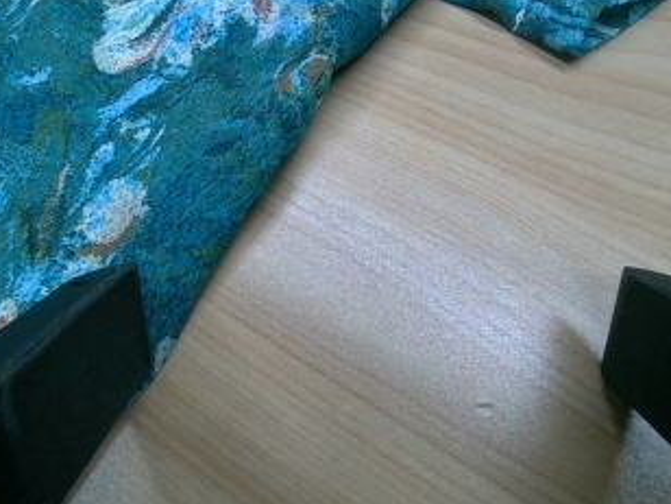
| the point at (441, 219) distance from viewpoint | 4.4 in |
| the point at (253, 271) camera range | 4.2 in |
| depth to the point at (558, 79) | 5.2 in |
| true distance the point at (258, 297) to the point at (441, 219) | 1.8 in |
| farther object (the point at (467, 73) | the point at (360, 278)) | the point at (467, 73) |
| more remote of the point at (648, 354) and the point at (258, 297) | the point at (258, 297) |
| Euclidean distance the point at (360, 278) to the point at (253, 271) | 0.9 in |
